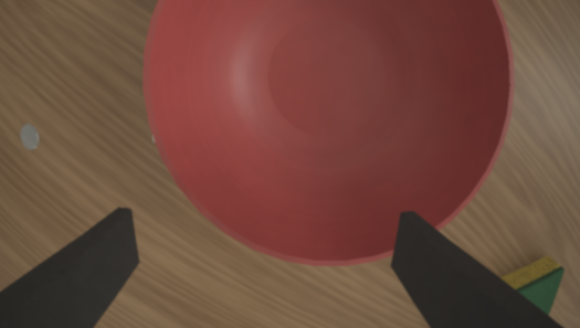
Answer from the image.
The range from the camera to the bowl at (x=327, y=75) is 16.2 cm.
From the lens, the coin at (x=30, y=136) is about 16.4 cm away.
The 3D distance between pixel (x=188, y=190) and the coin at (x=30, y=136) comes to 14.4 cm.
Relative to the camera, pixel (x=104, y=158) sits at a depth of 17.3 cm.
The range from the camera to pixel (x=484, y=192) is 19.3 cm.
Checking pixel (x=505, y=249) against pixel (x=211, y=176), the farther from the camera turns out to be pixel (x=505, y=249).
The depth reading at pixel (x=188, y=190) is 12.2 cm.
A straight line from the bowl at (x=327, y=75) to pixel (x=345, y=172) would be 5.2 cm long.
